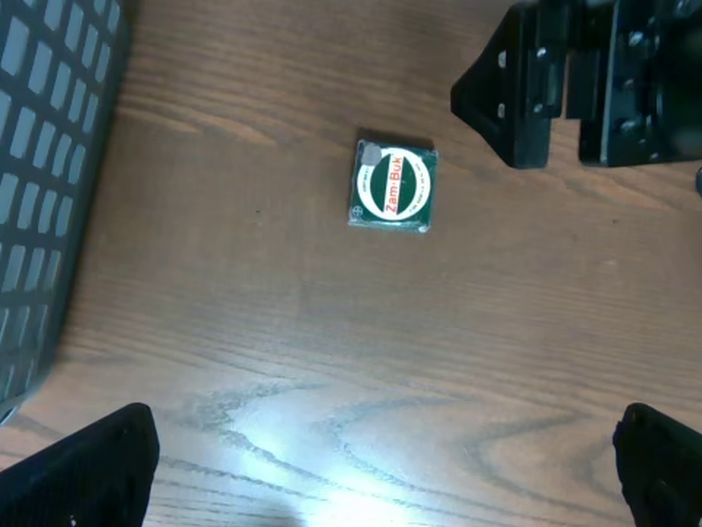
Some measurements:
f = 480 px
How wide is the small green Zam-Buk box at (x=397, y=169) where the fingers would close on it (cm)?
6.1 centimetres.
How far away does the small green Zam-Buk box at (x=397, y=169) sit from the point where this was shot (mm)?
363 millimetres.
